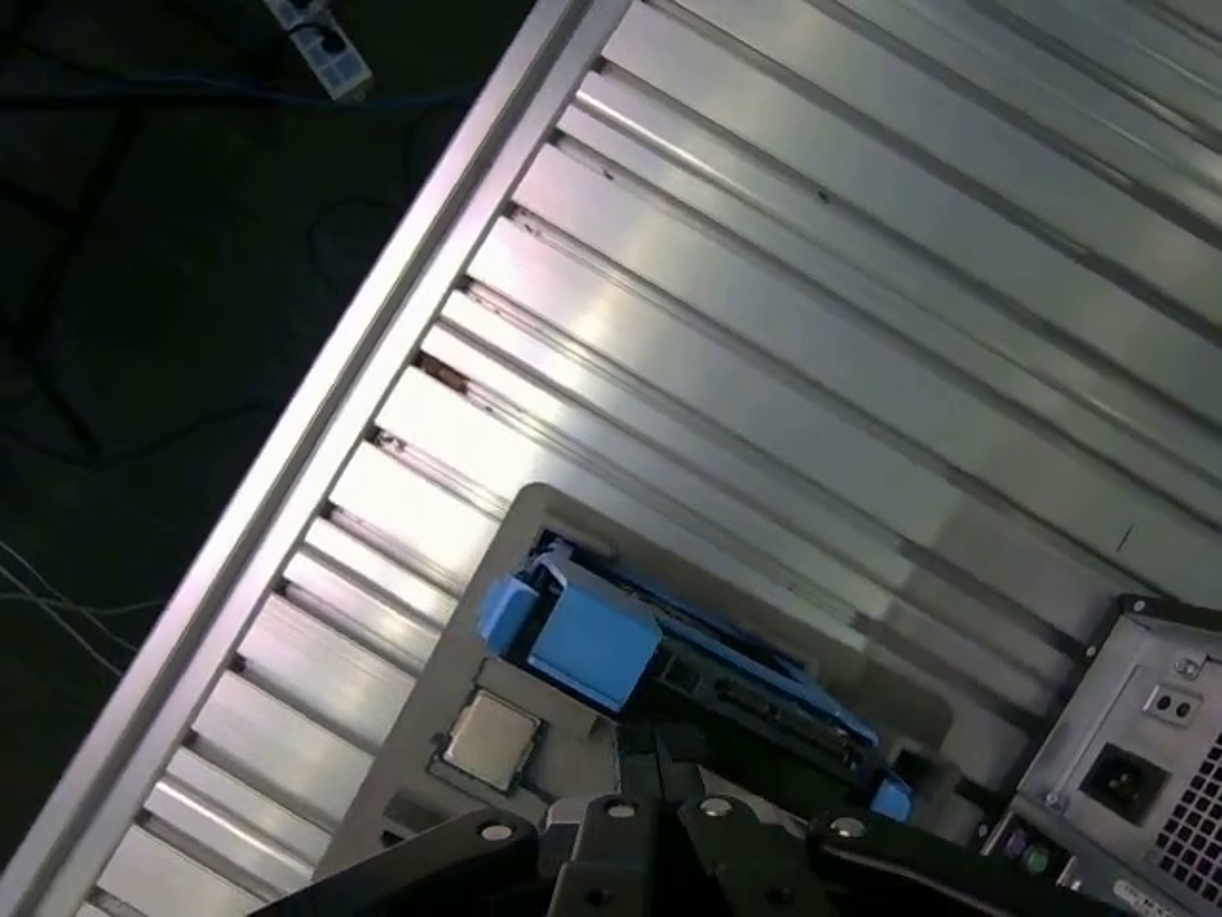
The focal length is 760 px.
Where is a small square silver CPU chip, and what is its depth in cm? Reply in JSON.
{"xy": [489, 746], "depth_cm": 32.0}
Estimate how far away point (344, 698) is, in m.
0.340
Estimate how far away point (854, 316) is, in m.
0.349
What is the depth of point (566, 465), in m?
0.345
